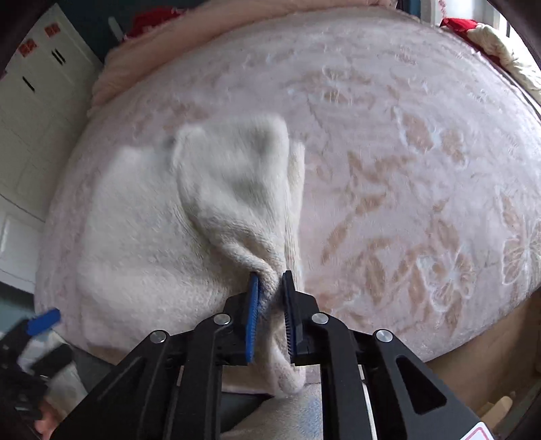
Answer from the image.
Out of the surface at [172, 89] and the surface at [377, 310], which is closer in?
surface at [377, 310]
How far apart are the surface at [244, 401] and the surface at [130, 247] in real space, point to point? Use cm.
19.8
Work out whether the surface at [130, 247] or the surface at [280, 81] is the more distant one.
surface at [280, 81]
Say whether the surface at [244, 401] sits closer to the lens than the surface at [183, 85] does. (Y/N)
Y
The surface at [240, 138] is how far from the camera? Use cm.
17.7
